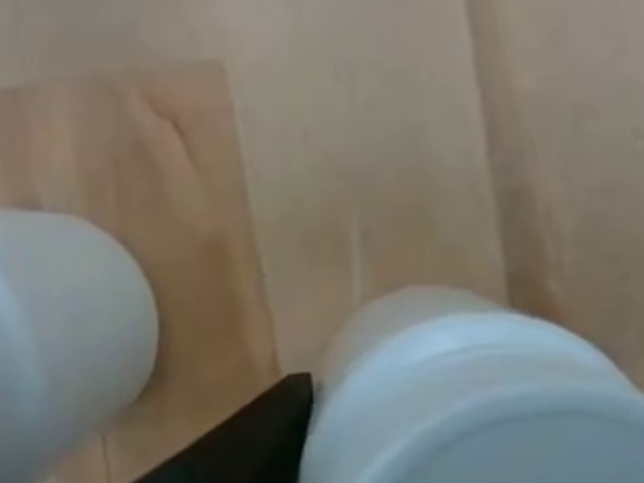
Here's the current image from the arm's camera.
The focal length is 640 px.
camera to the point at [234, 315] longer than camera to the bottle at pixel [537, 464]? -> yes
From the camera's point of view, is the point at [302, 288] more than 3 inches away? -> yes
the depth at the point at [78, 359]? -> approx. 3.3 inches
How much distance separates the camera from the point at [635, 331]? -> approx. 4.7 inches
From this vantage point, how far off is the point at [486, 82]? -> approx. 4.7 inches
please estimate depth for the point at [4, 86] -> approx. 4.7 inches
